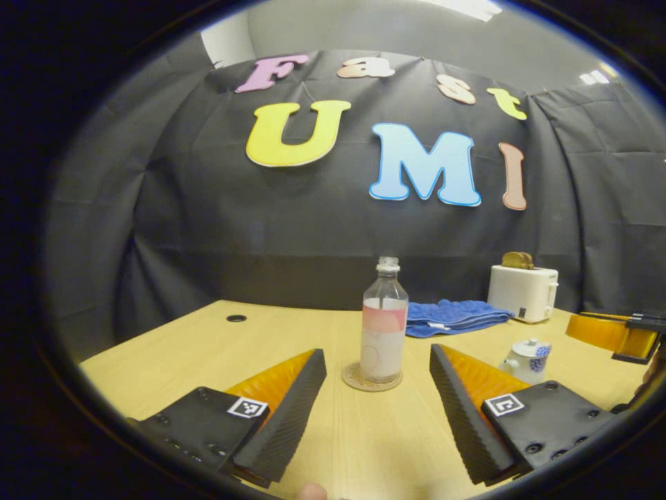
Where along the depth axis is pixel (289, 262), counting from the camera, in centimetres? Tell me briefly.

In this image, the depth of pixel (289, 262) is roughly 68.5 cm.

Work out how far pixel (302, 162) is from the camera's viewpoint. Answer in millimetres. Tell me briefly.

Pixel (302, 162) appears at a camera distance of 663 mm.

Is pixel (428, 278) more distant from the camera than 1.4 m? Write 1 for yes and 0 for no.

0

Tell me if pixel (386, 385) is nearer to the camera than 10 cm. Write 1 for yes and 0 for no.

0

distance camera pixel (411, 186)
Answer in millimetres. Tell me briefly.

In this image, the depth of pixel (411, 186) is roughly 637 mm.

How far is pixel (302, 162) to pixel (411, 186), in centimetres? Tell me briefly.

Measured in 3D, the distance from pixel (302, 162) to pixel (411, 186) is 35.6 cm.

